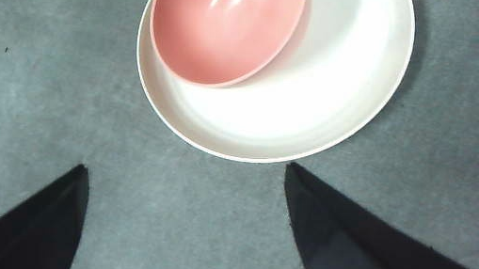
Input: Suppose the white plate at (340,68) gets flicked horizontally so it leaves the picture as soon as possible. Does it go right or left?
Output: Right.
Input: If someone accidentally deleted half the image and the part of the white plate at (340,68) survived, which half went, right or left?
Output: Left.
